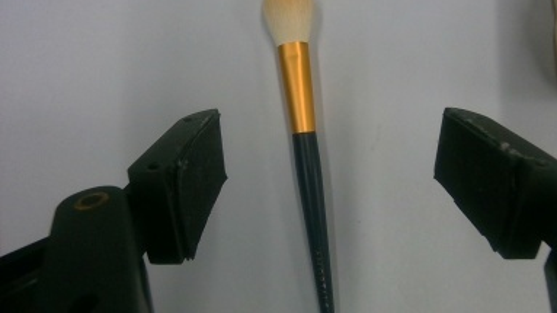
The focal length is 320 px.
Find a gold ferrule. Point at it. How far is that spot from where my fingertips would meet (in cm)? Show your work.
Where the fingertips would meet: pixel (332, 162), depth ≈ 11.2 cm
Gold ferrule: pixel (294, 57), depth ≈ 15.7 cm
Forward = object depth − fingertip depth = 15.7 − 11.2 = 4.5 cm
Right of the fingertips ≈ -1.5 cm
Down from the fingertips ≈ -4.9 cm
Distance = √(forward² + right² + down²) = √(4.5² + (-1.5)² + (-4.9)²) = 6.8 cm
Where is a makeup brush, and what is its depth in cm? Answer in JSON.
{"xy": [288, 2], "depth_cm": 15.5}
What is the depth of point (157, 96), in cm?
16.5
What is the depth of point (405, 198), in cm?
16.7
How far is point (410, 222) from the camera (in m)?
0.167
